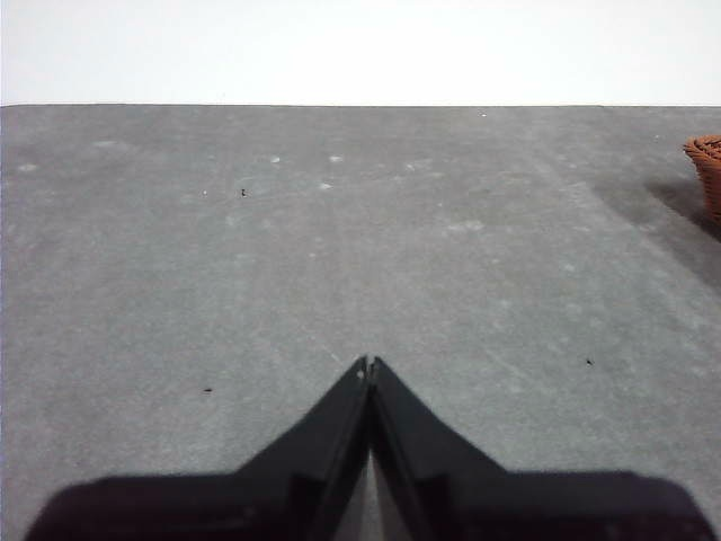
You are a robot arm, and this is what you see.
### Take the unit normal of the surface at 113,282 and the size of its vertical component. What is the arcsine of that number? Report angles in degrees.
90

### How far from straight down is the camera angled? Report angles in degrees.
56

